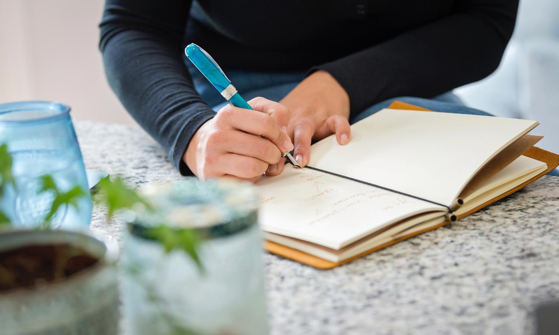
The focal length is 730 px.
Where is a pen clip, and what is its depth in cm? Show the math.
Pixel: (212, 61)
Edges: (193, 43), (230, 81)
Size in the image = √((230 - 193)² + (81 - 43)²) = 53 px
True size ≈ 4.5 cm
Distance from the camera = focal length · true size / size in the image = 730 · 4.5 / 53 = 62.0 cm
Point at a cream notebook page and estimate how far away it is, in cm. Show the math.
Pixel: (419, 149)
Edges: (310, 159), (536, 124)
Size in the image = √((536 - 310)² + (159 - 124)²) = 229 px
True size ≈ 18.7 cm
Distance from the camera = focal length · true size / size in the image = 730 · 18.7 / 229 = 59.6 cm
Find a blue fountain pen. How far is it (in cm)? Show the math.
Pixel: (221, 82)
Edges: (188, 45), (300, 168)
Size in the image = √((300 - 188)² + (168 - 45)²) = 166 px
True size ≈ 14.0 cm
Distance from the camera = focal length · true size / size in the image = 730 · 14.0 / 166 = 61.6 cm
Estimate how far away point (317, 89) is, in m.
0.752
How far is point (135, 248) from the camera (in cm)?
38.6
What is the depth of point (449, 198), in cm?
53.1
